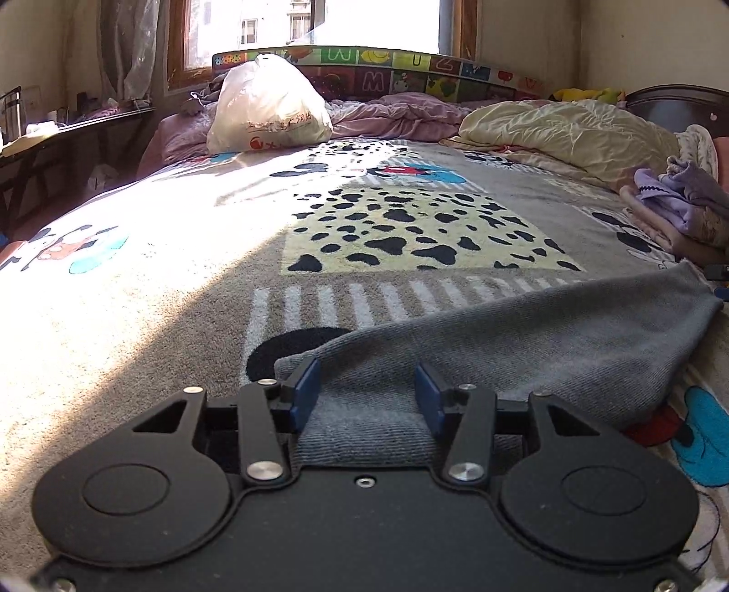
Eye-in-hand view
A string stretched from the spot at [426, 83] to the spot at [327, 257] would measure 1.484m.
From the viewpoint of this photo, the spot at [243, 361] is 0.181m away.
For the spot at [319, 162] versus the spot at [426, 83], the deeper object is the spot at [426, 83].
From where the picture was taken, the spot at [221, 202] is about 0.443m away.
Looking through the camera, the spot at [256, 211] is about 0.404m away.
The spot at [269, 439] sits 0.070m from the camera.
